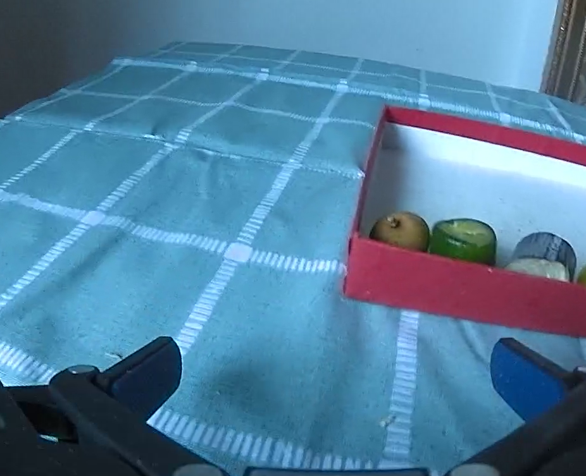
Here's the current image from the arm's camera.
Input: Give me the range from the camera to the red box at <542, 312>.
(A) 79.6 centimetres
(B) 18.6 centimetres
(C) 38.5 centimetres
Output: (B) 18.6 centimetres
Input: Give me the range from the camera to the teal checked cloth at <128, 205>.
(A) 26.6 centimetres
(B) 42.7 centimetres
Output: (A) 26.6 centimetres
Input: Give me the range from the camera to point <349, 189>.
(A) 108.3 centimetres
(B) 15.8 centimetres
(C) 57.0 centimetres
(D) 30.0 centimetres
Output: (D) 30.0 centimetres
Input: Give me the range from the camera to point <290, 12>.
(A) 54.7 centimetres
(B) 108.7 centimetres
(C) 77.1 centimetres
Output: (C) 77.1 centimetres
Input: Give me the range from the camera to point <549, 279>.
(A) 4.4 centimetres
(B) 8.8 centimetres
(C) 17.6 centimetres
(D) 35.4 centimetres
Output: (C) 17.6 centimetres
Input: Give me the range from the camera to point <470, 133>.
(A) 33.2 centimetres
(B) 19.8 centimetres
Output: (A) 33.2 centimetres
